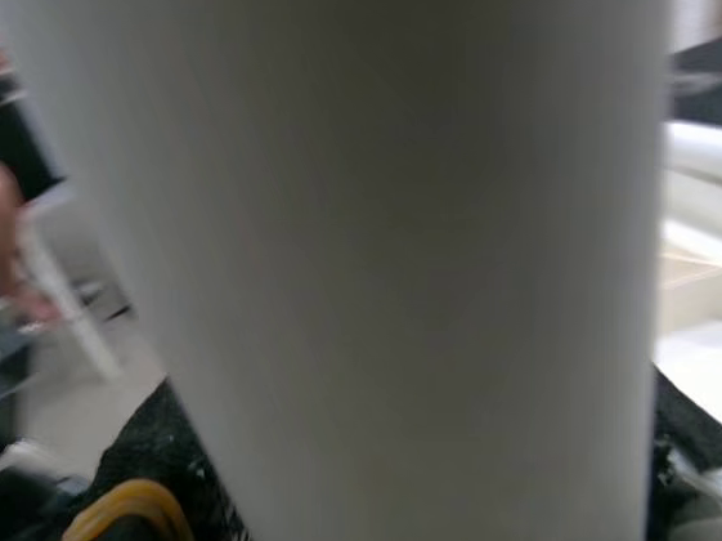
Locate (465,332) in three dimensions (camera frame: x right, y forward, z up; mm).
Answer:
(10, 49, -6)

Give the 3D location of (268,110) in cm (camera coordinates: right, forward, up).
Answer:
(-0.8, 4.2, 1.3)

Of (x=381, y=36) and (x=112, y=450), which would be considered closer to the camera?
(x=381, y=36)

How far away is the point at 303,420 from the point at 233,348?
11 mm

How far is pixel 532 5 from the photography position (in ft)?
0.129

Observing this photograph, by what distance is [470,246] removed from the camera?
45 millimetres

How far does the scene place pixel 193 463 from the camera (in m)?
0.063

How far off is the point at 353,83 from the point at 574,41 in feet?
0.059

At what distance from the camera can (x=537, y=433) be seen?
0.056m

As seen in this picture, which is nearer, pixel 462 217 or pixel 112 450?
pixel 462 217

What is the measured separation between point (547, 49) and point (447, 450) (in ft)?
0.130

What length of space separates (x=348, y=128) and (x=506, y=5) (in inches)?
0.58

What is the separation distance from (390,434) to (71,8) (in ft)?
0.160

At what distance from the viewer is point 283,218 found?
0.046 meters

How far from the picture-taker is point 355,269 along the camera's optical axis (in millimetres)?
47

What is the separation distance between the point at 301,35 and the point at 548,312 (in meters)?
0.033

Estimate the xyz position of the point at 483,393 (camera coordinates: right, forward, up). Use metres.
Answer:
(0.012, 0.052, -0.012)

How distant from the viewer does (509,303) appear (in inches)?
1.90

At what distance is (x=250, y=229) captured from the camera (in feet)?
0.153

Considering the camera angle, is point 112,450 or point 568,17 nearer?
point 568,17

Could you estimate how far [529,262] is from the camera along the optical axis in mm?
47
